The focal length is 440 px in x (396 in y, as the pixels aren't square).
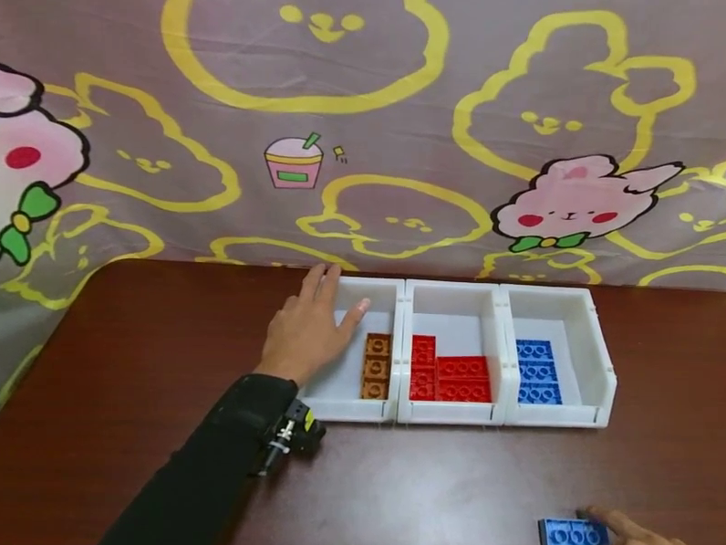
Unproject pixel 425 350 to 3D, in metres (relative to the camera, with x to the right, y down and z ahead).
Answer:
(0.080, 0.109, 0.546)

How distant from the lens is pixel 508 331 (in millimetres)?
497

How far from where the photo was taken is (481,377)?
53.2cm

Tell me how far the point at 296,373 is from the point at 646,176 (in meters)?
0.419

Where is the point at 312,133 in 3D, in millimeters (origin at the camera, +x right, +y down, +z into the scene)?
(-46, -144, 418)

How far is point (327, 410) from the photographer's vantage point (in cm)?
49.5

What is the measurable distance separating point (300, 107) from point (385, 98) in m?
0.076

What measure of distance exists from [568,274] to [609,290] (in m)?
0.087

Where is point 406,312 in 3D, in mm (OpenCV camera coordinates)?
(54, 53, 522)

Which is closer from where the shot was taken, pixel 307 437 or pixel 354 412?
pixel 307 437

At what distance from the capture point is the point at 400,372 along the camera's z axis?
1.557 feet

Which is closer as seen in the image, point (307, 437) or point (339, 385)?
point (307, 437)

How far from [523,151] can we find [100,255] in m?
0.578

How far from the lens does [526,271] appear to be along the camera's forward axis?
62.4cm

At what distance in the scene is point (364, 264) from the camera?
0.642 m

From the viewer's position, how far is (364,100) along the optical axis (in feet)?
1.225

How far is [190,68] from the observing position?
13.96 inches

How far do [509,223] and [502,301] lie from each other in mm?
107

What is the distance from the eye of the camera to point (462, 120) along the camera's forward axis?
0.376m

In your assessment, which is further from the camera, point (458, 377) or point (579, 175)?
point (458, 377)

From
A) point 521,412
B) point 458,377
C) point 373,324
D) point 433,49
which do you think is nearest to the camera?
point 433,49

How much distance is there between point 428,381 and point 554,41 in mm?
406

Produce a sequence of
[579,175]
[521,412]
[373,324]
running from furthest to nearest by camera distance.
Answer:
1. [373,324]
2. [521,412]
3. [579,175]
